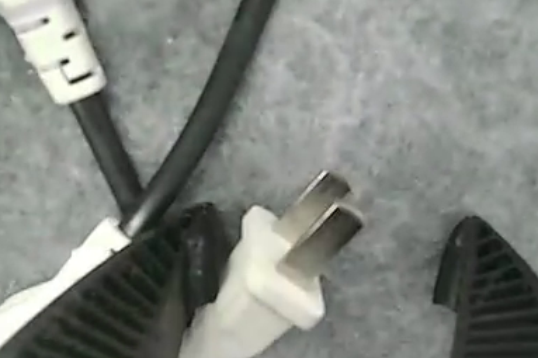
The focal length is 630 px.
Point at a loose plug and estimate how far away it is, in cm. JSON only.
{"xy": [274, 291], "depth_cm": 10.0}
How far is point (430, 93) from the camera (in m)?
0.113
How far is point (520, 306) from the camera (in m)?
0.100
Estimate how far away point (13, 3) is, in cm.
9.8
